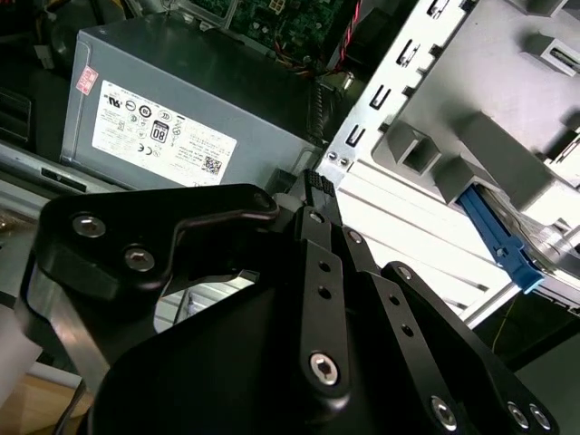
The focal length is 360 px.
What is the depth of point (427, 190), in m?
0.39
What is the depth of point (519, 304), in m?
1.58
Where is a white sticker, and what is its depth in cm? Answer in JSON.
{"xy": [138, 130], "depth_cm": 20.4}
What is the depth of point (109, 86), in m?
0.19
